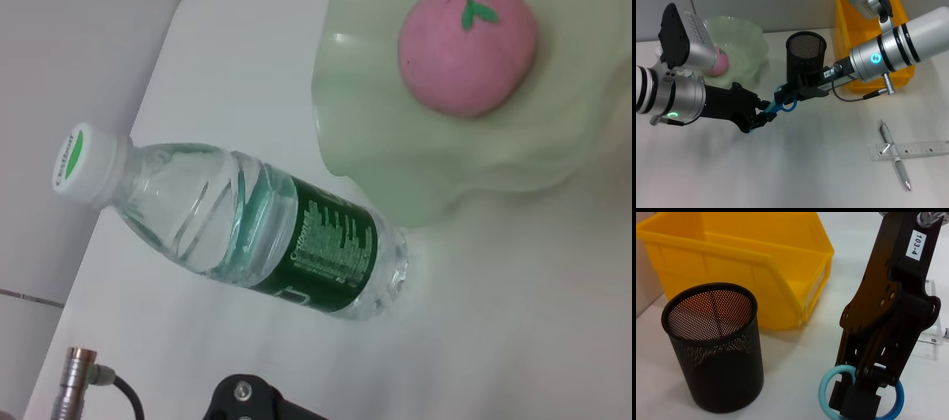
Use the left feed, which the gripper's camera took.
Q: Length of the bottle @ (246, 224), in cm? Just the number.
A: 17.8
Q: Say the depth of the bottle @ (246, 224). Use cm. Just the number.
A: 31.3
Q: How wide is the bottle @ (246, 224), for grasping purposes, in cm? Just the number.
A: 5.8
